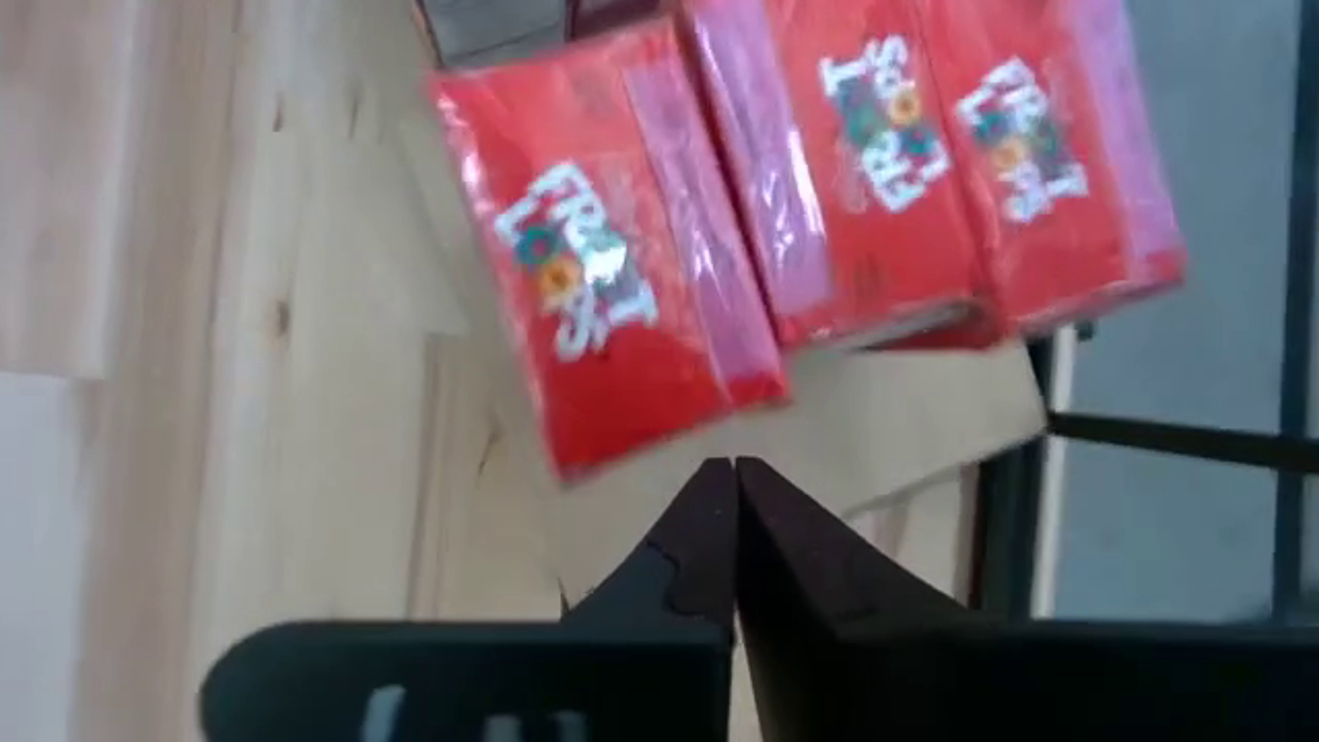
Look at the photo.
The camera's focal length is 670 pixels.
Input: From this vantage point, how far off is the red box near (573, 130), in centimetres? Just the number.
Output: 10.8
Input: how long is the red box near (573, 130) actually, not in the image
Measure in centimetres. Just the number.
Output: 6.4
Input: Tell me the width of the red box near (573, 130) in the real world. Measure in centimetres. Just the number.
Output: 4.0
